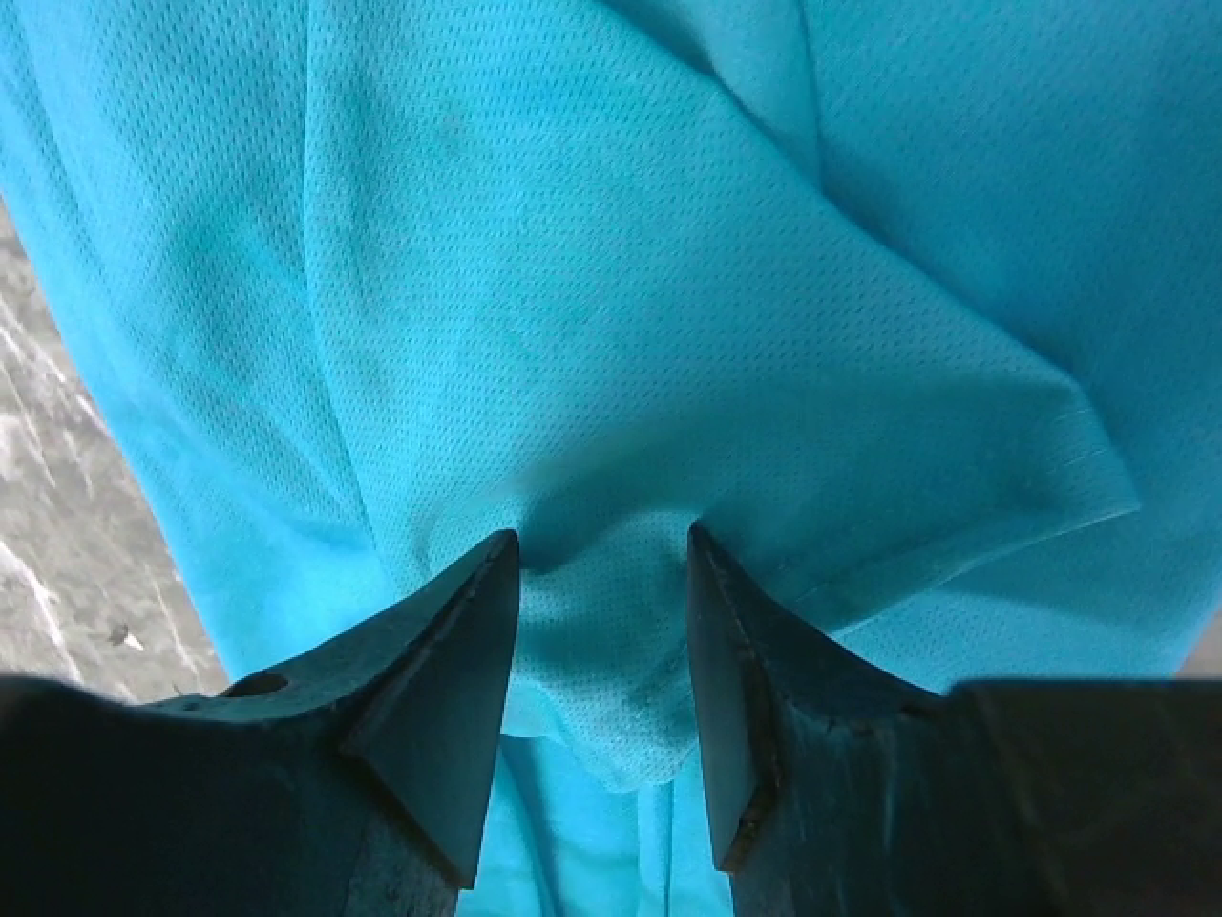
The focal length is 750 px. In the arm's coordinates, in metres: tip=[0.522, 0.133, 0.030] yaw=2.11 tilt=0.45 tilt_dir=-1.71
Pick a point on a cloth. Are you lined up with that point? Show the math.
Cloth: pixel (842, 281)
Going straight down, the gripper lands at: (599, 548)
Gap right in the picture ≈ 0.038 m
Gap up in the picture ≈ 0.059 m
Picture right, in the arm's axes = (cos(yaw), sin(yaw)) = (cos(2.11), sin(2.11)) = (-0.513, 0.858)
Picture up, in the arm's axes = (-sin(yaw), cos(yaw)) = (-0.858, -0.513)
Move = gap right × picture right + gap up × picture up = 0.038 × (-0.513, 0.858) + 0.059 × (-0.858, -0.513) = (-0.070, 0.002) m
Goal = tip + move = (0.522, 0.133) + (-0.070, 0.002) = (0.452, 0.135) m
Distance to move = √((-0.070)² + 0.002²) = 0.070 m
Lined up (within 0.02 m)? 0.070 ≥ 0.02, so no
